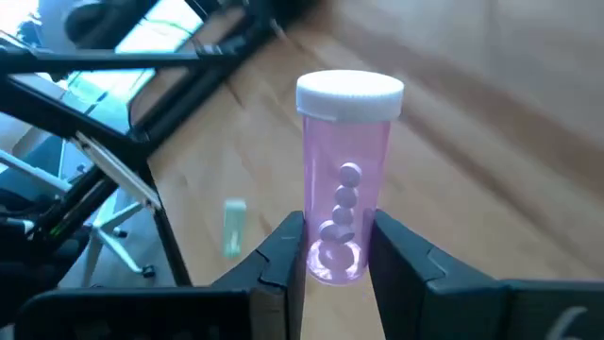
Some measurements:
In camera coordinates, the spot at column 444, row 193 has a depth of 0.29 m.
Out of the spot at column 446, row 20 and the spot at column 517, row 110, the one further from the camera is the spot at column 446, row 20.
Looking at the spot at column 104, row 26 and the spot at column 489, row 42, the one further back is the spot at column 104, row 26.
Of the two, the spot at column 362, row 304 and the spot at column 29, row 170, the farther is the spot at column 29, row 170.
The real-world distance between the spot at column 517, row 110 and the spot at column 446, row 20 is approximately 0.14 m.
